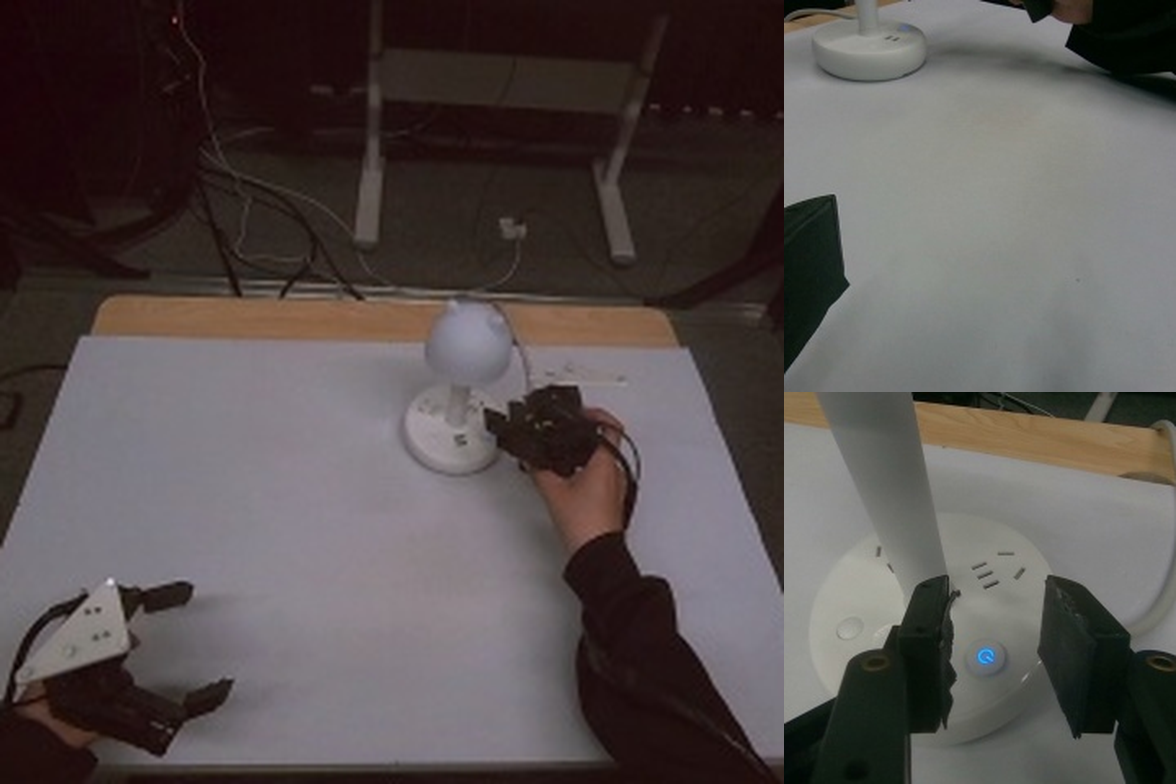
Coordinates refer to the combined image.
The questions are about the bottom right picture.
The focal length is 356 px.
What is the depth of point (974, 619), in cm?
15.2
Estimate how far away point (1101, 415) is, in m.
1.469
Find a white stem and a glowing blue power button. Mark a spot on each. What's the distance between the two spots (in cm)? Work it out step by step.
White stem: at (882, 482), depth ≈ 10.3 cm
Glowing blue power button: at (985, 657), depth ≈ 14.1 cm
Offset in the image plane ≈ 6.7 cm
Depth offset = 14.1 - 10.3 = 3.8 cm
Total distance = √(offset in the image plane² + depth offset²) = √(6.7² + 3.8²) = 7.7 cm
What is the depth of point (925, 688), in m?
0.076
